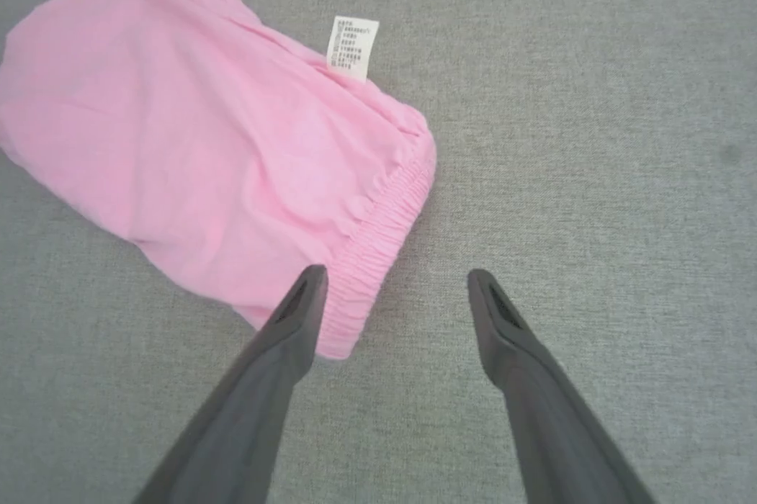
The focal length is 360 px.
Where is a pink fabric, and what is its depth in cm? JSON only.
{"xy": [243, 159], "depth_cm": 17.3}
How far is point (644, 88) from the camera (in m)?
0.18
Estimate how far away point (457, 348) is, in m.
0.16
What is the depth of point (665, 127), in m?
0.18
